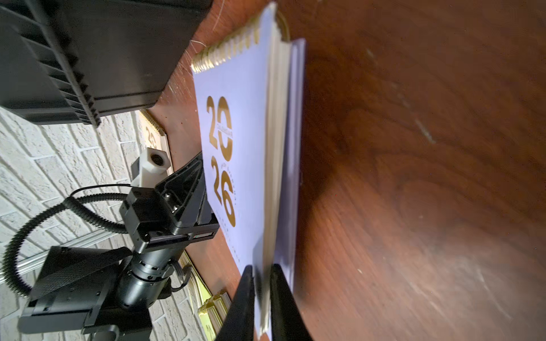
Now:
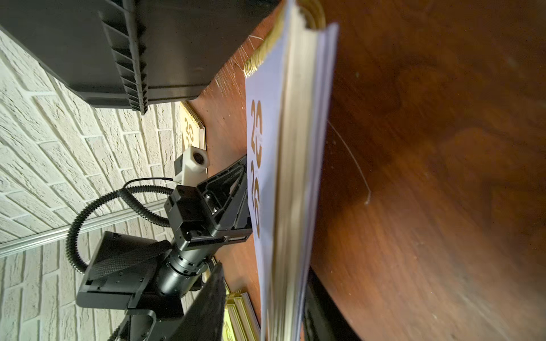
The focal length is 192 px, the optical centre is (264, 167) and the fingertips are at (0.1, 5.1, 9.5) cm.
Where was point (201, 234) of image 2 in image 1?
[162, 234]
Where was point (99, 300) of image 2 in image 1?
[48, 323]
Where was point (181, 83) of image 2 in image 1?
[133, 91]
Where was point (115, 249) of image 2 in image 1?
[62, 263]
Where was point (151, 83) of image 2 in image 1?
[97, 93]
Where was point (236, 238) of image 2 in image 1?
[202, 235]
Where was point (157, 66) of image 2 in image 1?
[101, 76]
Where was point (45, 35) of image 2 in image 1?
out of view
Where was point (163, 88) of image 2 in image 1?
[113, 98]
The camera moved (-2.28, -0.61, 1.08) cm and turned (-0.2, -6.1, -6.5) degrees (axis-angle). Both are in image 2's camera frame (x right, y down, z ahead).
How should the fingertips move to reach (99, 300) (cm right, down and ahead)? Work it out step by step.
Match in image 1: (48, 323)
Lens distortion: small, but non-square pixels can throw off triangulation
Depth by eye ≈ 20.1 cm
Right of the camera ≈ -17.4 cm
Down from the camera ≈ 13.1 cm
Offset = (right, down, depth) − fingertips = (-17.4, 13.1, 20.1) − (0.1, 5.1, 9.5) = (-17.5, 8.0, 10.6) cm
Is that point where the fingertips would close? no
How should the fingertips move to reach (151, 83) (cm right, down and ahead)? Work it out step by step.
Match in image 1: (97, 93)
Lens distortion: small, but non-square pixels can throw off triangulation
Depth by eye ≈ 22.5 cm
Right of the camera ≈ -13.3 cm
Down from the camera ≈ -9.3 cm
Offset = (right, down, depth) − fingertips = (-13.3, -9.3, 22.5) − (0.1, 5.1, 9.5) = (-13.4, -14.4, 13.0) cm
Is that point where the fingertips would close? no
